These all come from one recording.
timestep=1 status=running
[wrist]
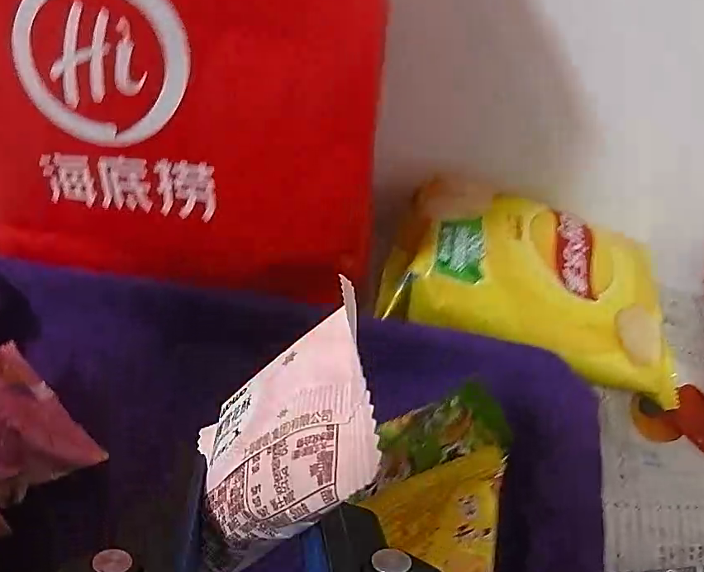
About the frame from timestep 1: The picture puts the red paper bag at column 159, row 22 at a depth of 16 cm.
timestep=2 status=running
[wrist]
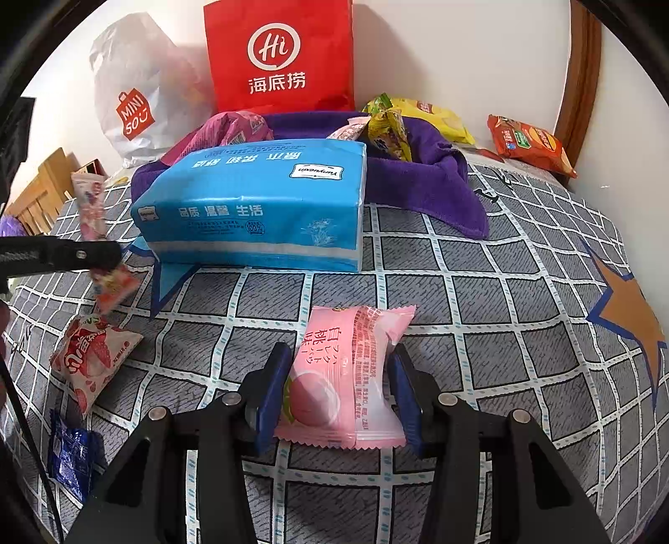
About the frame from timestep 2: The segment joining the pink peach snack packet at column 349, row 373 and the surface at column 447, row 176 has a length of 17 cm.
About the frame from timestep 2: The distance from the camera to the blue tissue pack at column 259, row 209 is 12 cm.
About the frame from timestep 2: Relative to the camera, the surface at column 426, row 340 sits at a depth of 13 cm.
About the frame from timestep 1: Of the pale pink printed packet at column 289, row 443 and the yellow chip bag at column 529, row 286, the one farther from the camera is the yellow chip bag.
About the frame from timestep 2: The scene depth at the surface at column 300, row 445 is 9 cm.
